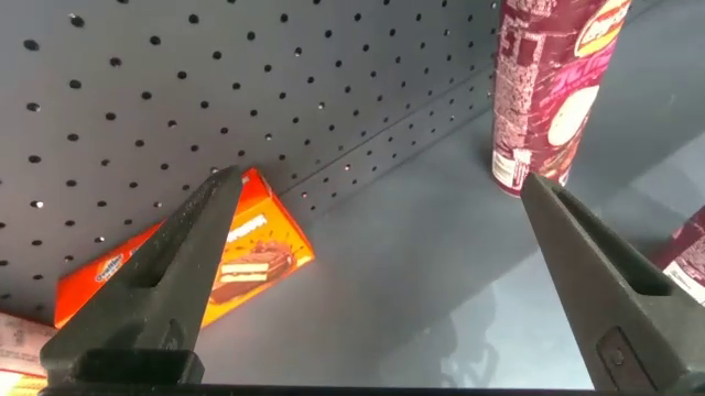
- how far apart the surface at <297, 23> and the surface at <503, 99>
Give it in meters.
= 0.149
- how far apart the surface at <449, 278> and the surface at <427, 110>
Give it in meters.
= 0.160
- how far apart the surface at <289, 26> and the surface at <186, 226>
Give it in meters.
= 0.184
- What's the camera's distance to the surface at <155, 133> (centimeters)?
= 23.6
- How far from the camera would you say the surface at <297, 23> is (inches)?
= 9.3
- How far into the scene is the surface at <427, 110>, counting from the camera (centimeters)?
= 34.8
